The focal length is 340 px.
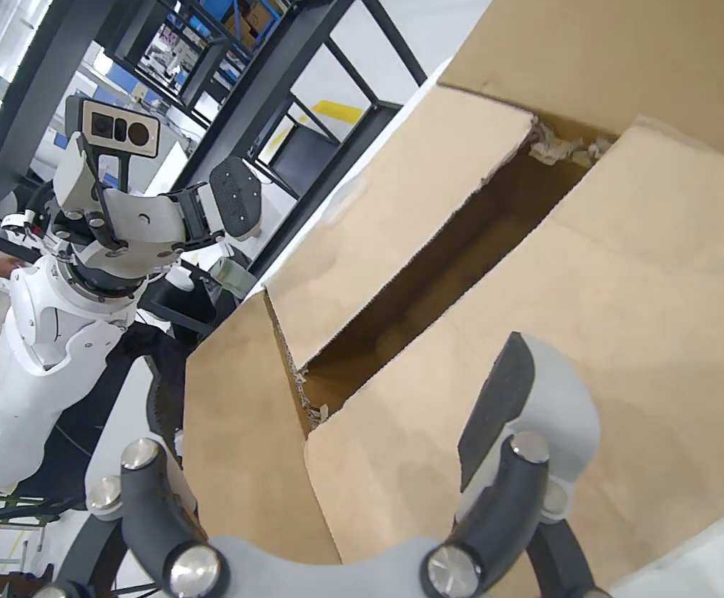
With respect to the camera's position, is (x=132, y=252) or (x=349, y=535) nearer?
(x=349, y=535)

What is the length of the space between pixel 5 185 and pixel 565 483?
0.988 metres

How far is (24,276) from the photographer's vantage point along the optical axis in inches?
11.73

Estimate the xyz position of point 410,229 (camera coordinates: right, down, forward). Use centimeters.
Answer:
(3.2, -4.4, 24.4)

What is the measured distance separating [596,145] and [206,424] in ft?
1.133

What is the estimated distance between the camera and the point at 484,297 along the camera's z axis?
186 millimetres

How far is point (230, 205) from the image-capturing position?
26.3 cm

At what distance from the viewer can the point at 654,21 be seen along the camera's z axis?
0.180 m

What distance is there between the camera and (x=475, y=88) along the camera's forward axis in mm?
254

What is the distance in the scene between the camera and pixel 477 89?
0.252 m

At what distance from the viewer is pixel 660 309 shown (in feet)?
0.447

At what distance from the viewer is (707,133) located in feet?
0.485

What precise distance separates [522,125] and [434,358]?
15.1 centimetres

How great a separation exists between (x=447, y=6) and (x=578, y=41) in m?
2.060

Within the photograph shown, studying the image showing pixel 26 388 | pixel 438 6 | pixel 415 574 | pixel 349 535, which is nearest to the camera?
pixel 415 574

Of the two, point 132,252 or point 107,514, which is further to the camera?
point 132,252

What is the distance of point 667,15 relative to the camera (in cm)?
17.5

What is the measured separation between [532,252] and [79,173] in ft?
0.818

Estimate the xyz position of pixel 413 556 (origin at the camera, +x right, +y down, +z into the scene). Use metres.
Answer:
(0.009, 0.048, 0.060)

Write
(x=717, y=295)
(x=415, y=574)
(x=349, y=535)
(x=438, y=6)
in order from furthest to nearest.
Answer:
(x=438, y=6) → (x=349, y=535) → (x=717, y=295) → (x=415, y=574)

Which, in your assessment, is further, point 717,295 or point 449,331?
point 449,331

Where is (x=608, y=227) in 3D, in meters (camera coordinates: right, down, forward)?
(0.111, -0.031, 0.161)

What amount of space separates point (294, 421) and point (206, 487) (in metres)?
0.099
